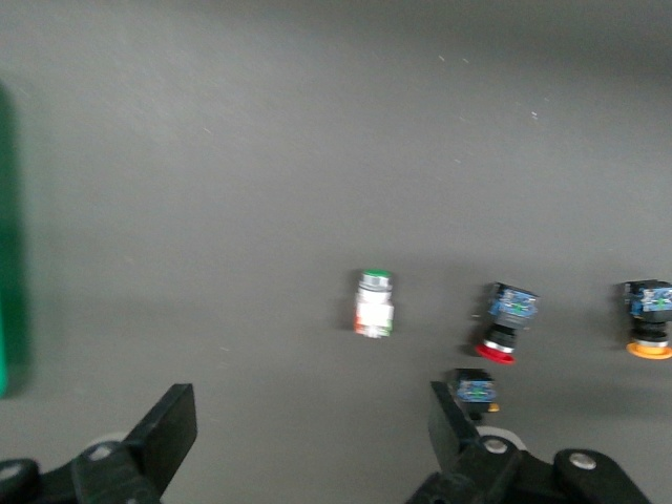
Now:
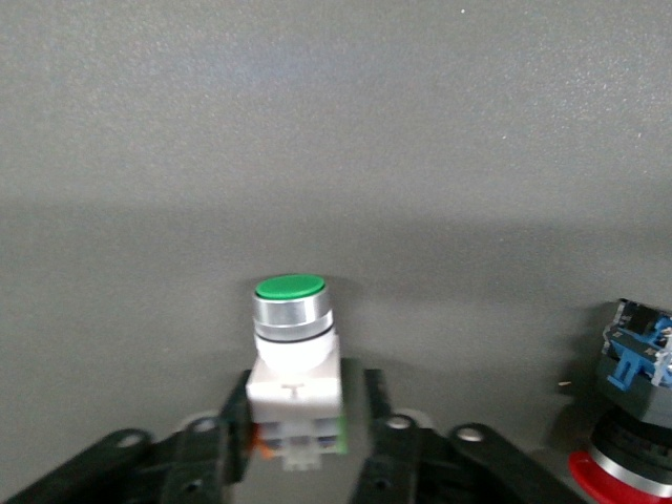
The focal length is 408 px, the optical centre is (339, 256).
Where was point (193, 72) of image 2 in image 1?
[341, 193]
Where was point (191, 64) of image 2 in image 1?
[341, 190]
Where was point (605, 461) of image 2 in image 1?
[489, 343]
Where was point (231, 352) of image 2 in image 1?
[343, 298]
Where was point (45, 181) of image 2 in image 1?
[280, 229]
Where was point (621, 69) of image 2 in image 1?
[493, 198]
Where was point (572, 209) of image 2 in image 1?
[477, 247]
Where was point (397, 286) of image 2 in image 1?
[410, 274]
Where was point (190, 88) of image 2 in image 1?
[339, 199]
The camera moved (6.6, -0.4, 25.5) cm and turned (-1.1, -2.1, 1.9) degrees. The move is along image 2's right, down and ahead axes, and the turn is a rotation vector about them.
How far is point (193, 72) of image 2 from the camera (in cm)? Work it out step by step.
In image 1: (341, 193)
Lens distortion: small
Without the rotation = (341, 193) rotated by (1.1, 2.1, -1.9) degrees = (354, 185)
Shift in x = 354 - 193 = 161 px
Pixels from centre = 354 - 339 = 15 px
Depth = (focal length * move right - pixels from centre * move ahead) / shift = (408 * 6.6 - 15 * 25.5) / 161 = (2692.8 - 382.5) / 161 = 2310.3 / 161 = 14.3 cm
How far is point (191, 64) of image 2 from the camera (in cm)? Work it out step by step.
In image 1: (341, 190)
Lens distortion: small
Without the rotation = (341, 190) rotated by (1.1, 2.1, -1.9) degrees = (354, 182)
Shift in x = 354 - 191 = 163 px
Pixels from centre = 354 - 339 = 15 px
Depth = (focal length * move right - pixels from centre * move ahead) / shift = (408 * 6.6 - 15 * 25.5) / 163 = (2692.8 - 382.5) / 163 = 2310.3 / 163 = 14.2 cm
